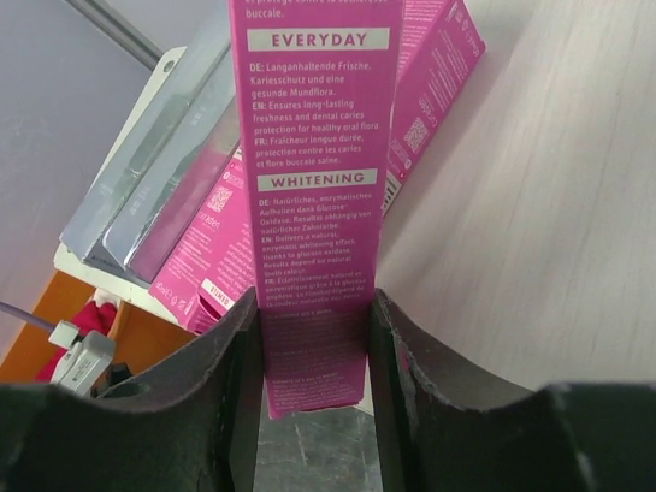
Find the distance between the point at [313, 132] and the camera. Roughly 9.5 cm from the viewpoint.
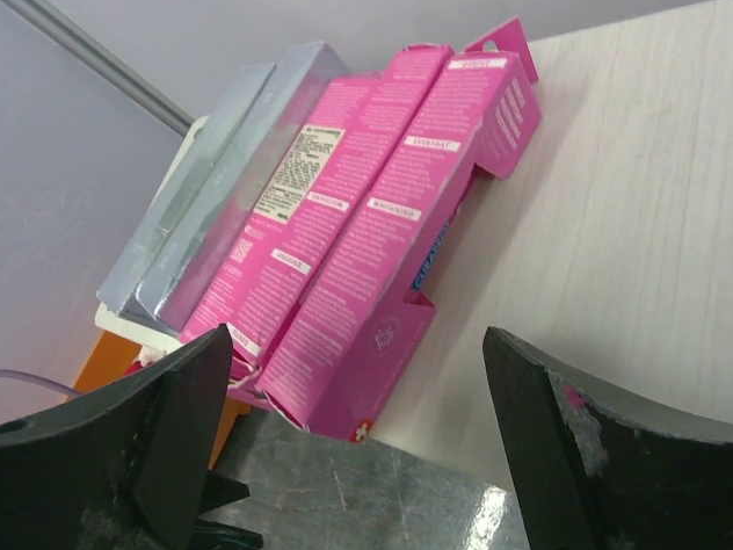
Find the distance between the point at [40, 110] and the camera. Roughly 63.2 cm from the viewpoint.
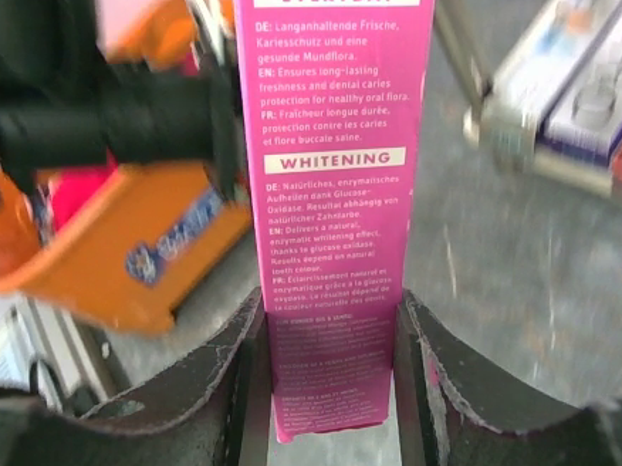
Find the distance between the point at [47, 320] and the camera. Roughly 73.4 cm from the viewpoint.
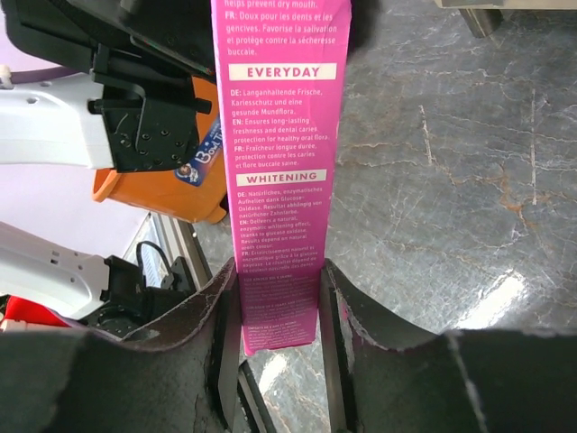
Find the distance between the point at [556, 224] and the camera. Roughly 23.2 cm from the viewpoint.
